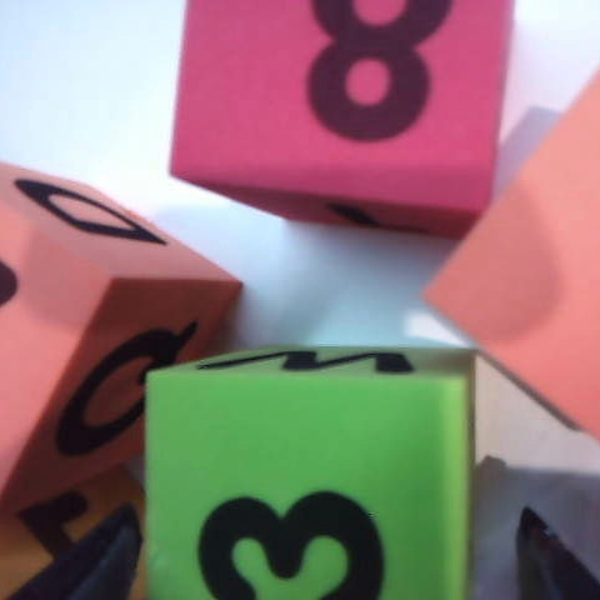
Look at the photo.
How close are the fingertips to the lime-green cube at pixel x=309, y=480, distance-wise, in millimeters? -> About 14 mm.
